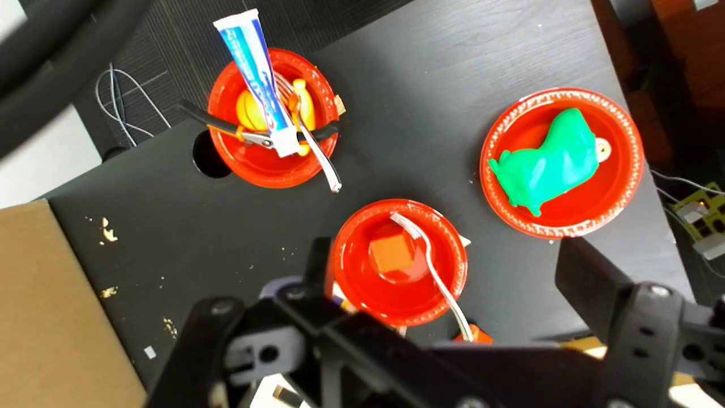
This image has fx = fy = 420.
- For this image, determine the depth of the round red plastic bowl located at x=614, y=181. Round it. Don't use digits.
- Fifty centimetres
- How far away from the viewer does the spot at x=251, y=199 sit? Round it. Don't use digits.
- Sixty-one centimetres
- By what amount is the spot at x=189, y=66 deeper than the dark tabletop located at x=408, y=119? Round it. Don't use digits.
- Seventy-nine centimetres
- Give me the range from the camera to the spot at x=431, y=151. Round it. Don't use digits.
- Fifty-five centimetres
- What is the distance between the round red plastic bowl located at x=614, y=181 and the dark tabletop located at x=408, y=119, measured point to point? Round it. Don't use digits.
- Twenty-six centimetres
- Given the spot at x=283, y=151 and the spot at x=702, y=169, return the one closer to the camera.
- The spot at x=283, y=151
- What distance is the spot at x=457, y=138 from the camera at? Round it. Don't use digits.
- Fifty-four centimetres
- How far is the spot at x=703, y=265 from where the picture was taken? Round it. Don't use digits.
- One hundred nineteen centimetres
